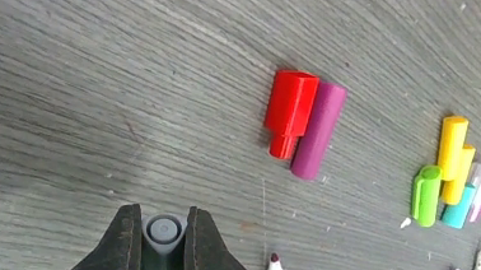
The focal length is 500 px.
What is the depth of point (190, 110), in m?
0.174
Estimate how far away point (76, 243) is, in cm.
16.9
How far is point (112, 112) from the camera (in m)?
0.157
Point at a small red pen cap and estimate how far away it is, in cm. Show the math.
Pixel: (295, 88)
Endpoints: (277, 156), (298, 71)
Size in the image = sqrt((298 - 277)^2 + (156 - 71)^2) = 88 px
Physical size ≈ 3.5 cm
Distance = focal length * physical size / size in the image = 500 * 3.5 / 88 = 19.9 cm
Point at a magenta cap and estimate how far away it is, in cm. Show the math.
Pixel: (328, 101)
Endpoints: (302, 177), (334, 84)
Size in the image = sqrt((334 - 302)^2 + (177 - 84)^2) = 98 px
Physical size ≈ 4.1 cm
Distance = focal length * physical size / size in the image = 500 * 4.1 / 98 = 20.9 cm
